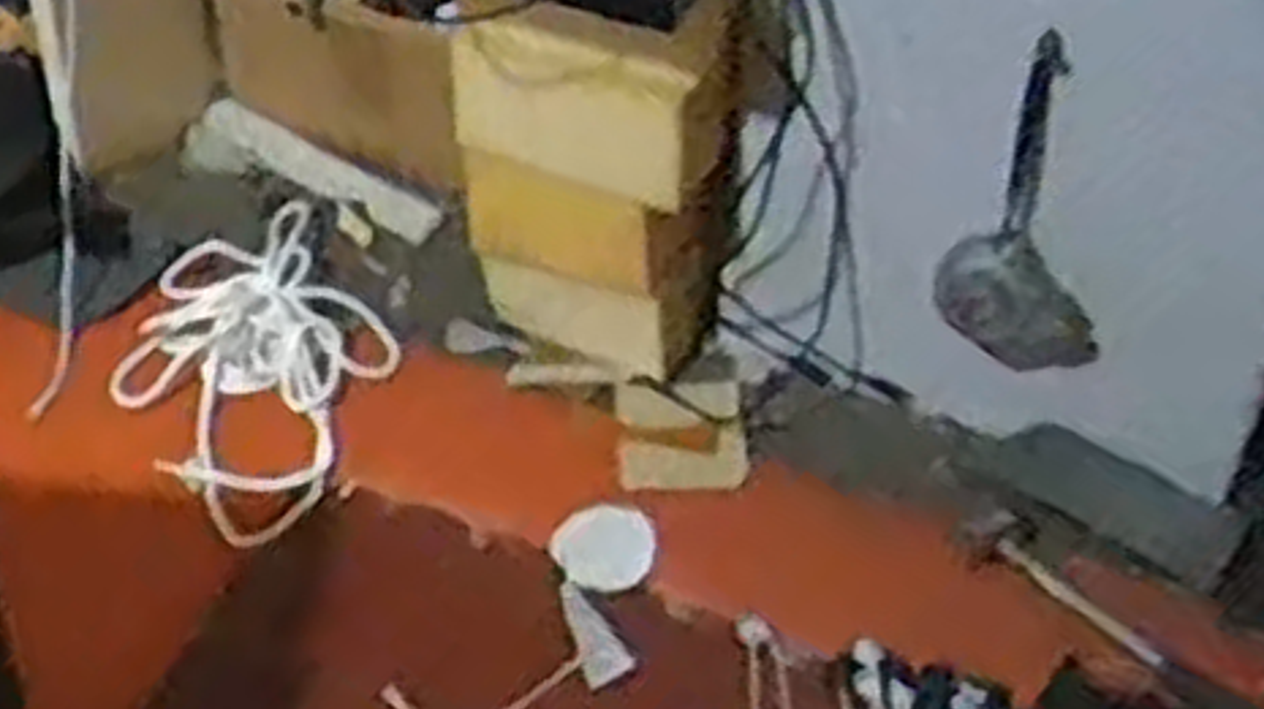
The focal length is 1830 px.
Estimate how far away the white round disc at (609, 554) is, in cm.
111.7
